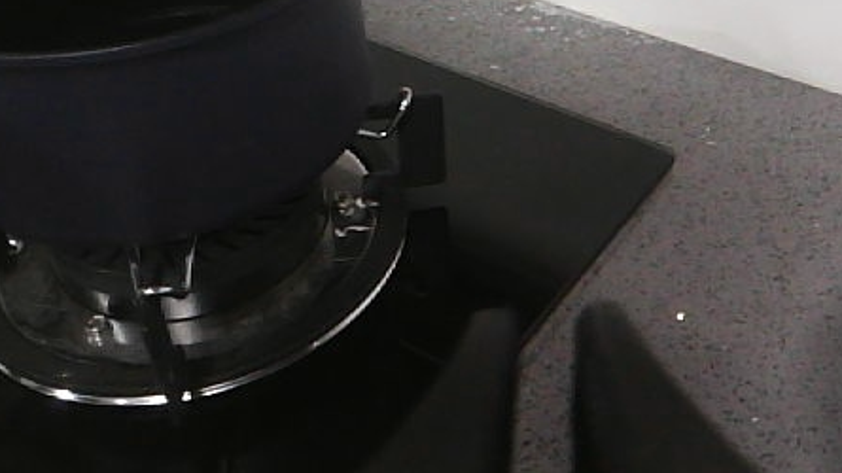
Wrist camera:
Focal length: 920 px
Would lifting the pot located at (x=157, y=74) straight up in the picture leave it on the left side of the image? Format: JSON
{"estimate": "yes"}

If someone accidentally deleted half the image and the pot located at (x=157, y=74) vanished, which half went, right or left? Format: JSON
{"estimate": "left"}

